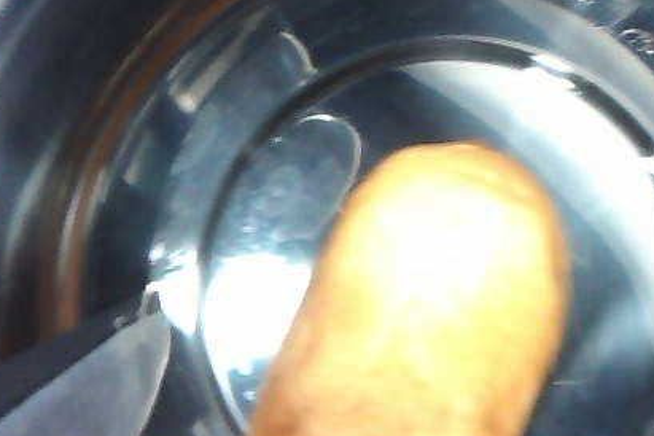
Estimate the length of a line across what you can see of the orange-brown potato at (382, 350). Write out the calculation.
Actual size ≈ 4.9 cm
Endpoints: (294, 321), (536, 402)
Size in the image = √((536 - 294)² + (402 - 321)²) = 255 px
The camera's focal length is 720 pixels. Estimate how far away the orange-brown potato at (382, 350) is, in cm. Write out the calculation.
Distance = focal length × actual size / size in the image = 720 × 4.9 / 255 = 13.8 cm
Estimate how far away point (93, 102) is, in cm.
16.1
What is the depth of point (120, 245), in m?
0.180
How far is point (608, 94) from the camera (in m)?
0.205
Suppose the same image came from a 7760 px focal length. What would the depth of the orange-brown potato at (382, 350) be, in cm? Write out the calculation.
Distance = focal length × actual size / size in the image = 7760 × 4.9 / 255 = 149.1 cm
